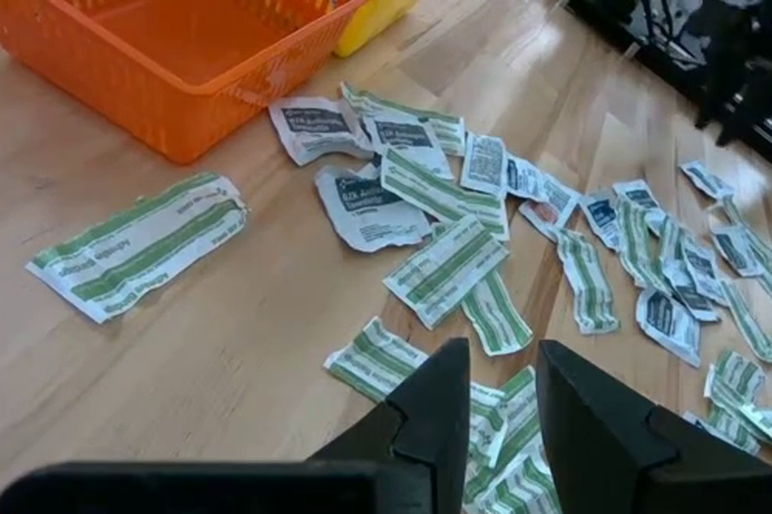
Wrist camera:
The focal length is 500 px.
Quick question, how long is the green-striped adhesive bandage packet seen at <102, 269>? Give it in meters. roughly 0.081 m
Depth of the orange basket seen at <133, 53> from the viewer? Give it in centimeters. roughly 18.2 cm
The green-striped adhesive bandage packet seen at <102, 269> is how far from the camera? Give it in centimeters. roughly 19.2 cm
